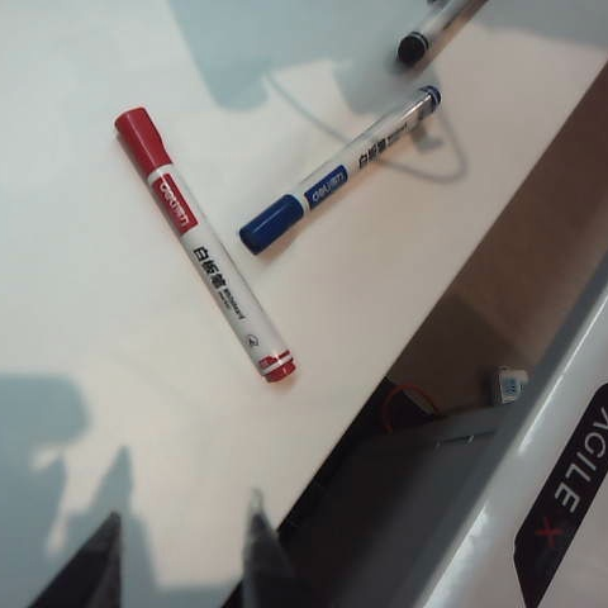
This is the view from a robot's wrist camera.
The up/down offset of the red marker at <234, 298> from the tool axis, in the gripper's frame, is 4 centimeters down.
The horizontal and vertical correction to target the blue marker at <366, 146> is 7 centimeters right and 1 centimeter up.
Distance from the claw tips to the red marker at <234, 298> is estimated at 17 centimeters.
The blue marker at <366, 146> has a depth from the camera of 30 centimeters.
